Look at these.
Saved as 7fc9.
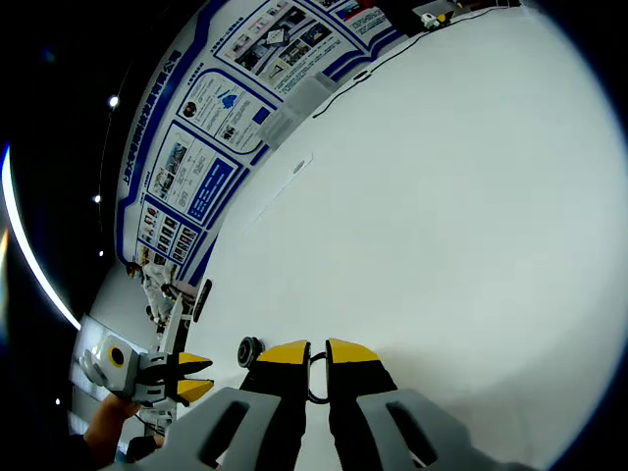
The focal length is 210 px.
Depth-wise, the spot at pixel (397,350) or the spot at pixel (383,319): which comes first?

The spot at pixel (397,350)

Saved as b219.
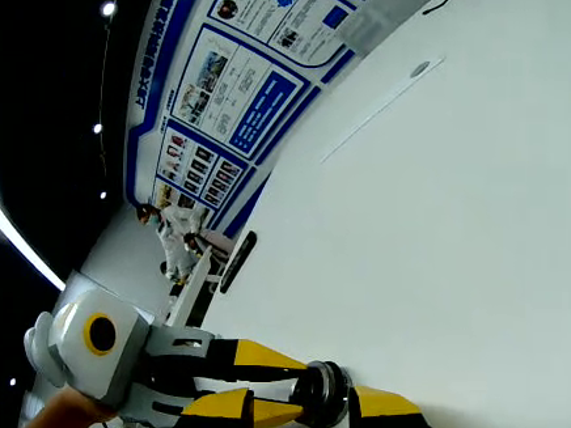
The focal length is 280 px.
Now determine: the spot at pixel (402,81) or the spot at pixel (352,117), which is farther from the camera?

The spot at pixel (352,117)

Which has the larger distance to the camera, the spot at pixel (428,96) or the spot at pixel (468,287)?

The spot at pixel (428,96)

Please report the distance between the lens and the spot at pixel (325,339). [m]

0.19 m

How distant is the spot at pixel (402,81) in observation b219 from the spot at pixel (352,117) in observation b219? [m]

0.14 m

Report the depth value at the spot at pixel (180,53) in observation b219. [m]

2.01 m

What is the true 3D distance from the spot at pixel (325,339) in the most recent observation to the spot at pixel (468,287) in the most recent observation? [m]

0.12 m

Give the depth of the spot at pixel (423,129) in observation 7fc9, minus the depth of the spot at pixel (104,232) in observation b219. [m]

-3.60 m

